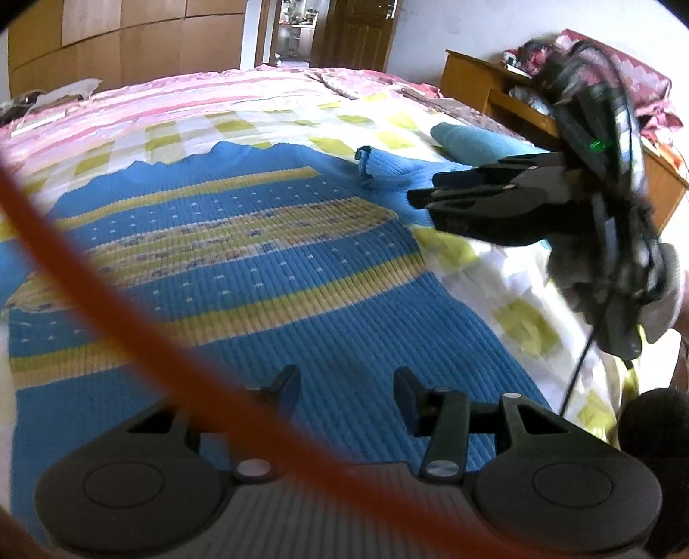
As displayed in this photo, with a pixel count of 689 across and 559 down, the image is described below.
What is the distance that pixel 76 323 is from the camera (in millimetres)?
162

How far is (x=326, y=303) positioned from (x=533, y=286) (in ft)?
0.686

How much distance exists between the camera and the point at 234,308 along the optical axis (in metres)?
0.199

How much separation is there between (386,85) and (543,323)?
3.331ft

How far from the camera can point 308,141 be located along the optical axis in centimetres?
40.9

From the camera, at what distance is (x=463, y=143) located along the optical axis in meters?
0.436

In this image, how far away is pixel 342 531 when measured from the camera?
1.73 inches

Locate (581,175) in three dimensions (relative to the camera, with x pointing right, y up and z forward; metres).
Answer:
(0.121, 0.064, 0.124)

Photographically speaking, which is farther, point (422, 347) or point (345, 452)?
point (422, 347)

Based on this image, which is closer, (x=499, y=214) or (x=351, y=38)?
(x=499, y=214)

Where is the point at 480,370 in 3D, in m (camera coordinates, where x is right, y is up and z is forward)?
(0.088, -0.046, 0.195)

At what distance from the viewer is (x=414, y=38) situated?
5.880ft

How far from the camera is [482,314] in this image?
0.244 m

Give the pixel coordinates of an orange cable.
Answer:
[107,296]

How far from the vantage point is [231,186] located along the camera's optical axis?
11.32 inches

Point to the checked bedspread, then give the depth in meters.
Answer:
(275, 125), 0.443 meters

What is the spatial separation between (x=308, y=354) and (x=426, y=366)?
0.073 metres

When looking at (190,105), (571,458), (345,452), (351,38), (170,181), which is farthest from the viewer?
(351,38)

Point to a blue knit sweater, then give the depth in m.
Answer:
(267,301), 0.208 m

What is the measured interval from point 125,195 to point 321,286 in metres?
0.227
